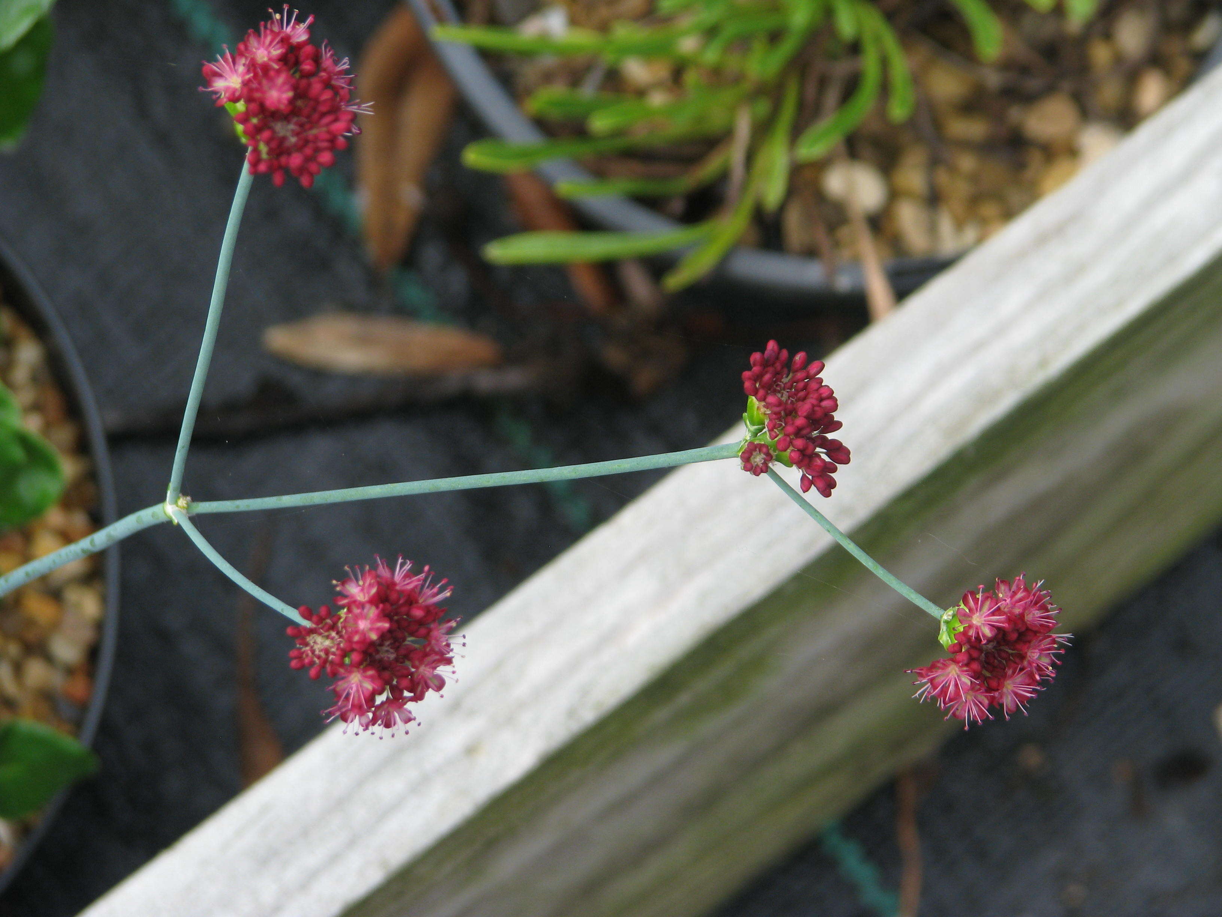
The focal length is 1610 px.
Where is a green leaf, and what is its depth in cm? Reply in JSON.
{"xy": [587, 245], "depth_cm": 42.2}
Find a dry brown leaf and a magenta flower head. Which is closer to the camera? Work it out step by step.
Dry brown leaf: pixel (397, 131), depth ≈ 49.7 cm
Magenta flower head: pixel (286, 98), depth ≈ 27.9 cm
Comparison: 27.9 < 49.7
Closer to the camera: magenta flower head
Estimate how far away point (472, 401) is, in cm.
50.6
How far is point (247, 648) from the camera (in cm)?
48.9
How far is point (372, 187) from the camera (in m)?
0.500
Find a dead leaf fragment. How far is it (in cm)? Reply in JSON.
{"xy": [380, 346], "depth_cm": 50.1}
